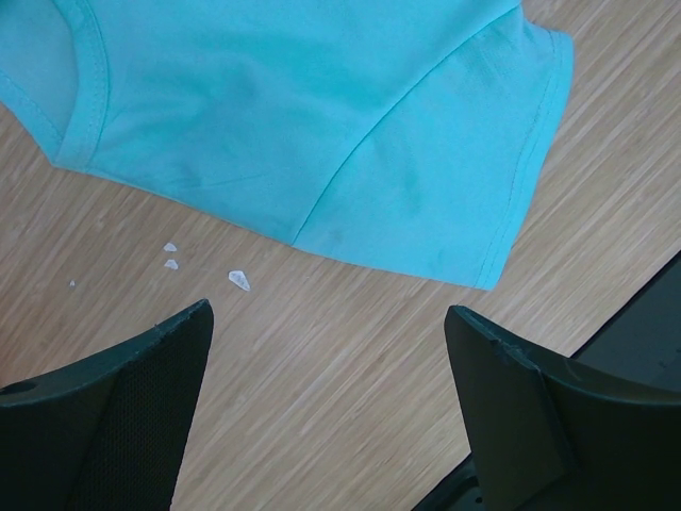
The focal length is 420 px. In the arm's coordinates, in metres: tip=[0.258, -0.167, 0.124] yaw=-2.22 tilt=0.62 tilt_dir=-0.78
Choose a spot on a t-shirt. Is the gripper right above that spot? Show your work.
T-shirt: pixel (375, 133)
Where the gripper would land: (317, 241)
Gap right in the picture ≈ 0.034 m
Gap up in the picture ≈ 0.062 m
Picture right, in the arm's axes = (cos(yaw), sin(yaw)) = (cos(-2.22), sin(-2.22)) = (-0.605, -0.797)
Picture up, in the arm's axes = (-sin(yaw), cos(yaw)) = (0.797, -0.605)
Move = gap right * picture right + gap up * picture up = 0.034 * (-0.605, -0.797) + 0.062 * (0.797, -0.605) = (0.029, -0.065) m
Target = tip + move = (0.258, -0.167) + (0.029, -0.065) = (0.287, -0.232) m
Distance to move = sqrt(0.029^2 + (-0.065)^2) = 0.071 m
Lined up (within 0.02 m)? 0.071 >= 0.02, so no
